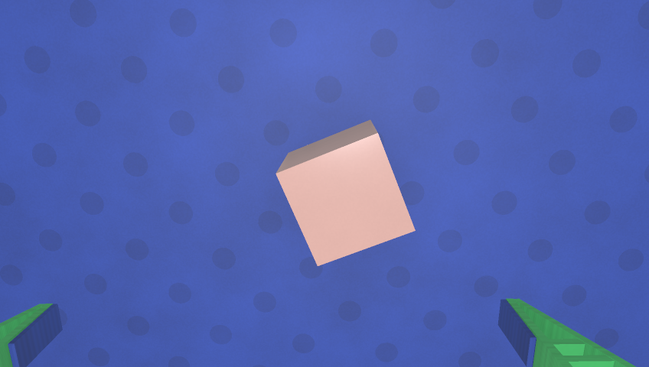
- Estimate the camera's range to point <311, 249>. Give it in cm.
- 16.3 centimeters
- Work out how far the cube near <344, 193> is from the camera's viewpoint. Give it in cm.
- 15.7 centimeters
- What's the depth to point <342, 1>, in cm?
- 17.6 centimeters
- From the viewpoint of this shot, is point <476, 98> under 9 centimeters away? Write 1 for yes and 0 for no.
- 0
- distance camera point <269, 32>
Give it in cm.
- 18.1 centimeters
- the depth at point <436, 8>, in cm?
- 17.6 centimeters
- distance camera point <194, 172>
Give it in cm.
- 19.7 centimeters
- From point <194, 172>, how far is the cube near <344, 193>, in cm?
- 7.8 centimeters
